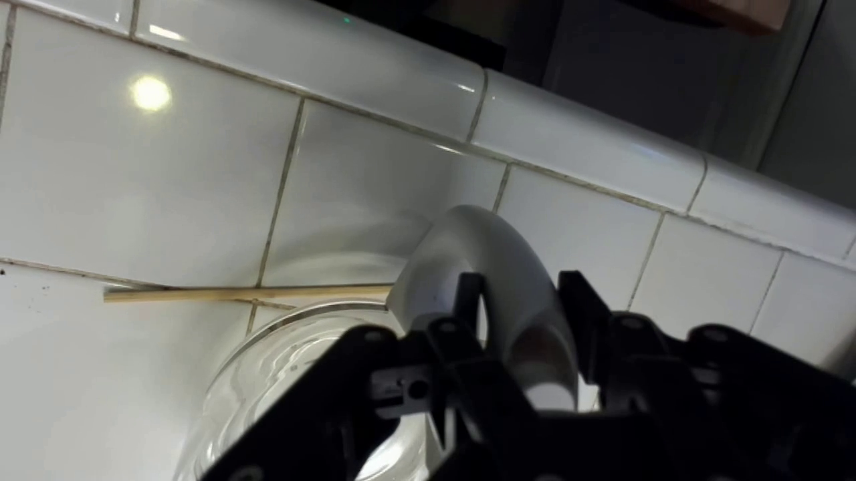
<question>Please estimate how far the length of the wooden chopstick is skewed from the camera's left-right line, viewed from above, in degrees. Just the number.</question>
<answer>5</answer>
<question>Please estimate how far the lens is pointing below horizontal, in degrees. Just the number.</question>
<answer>69</answer>
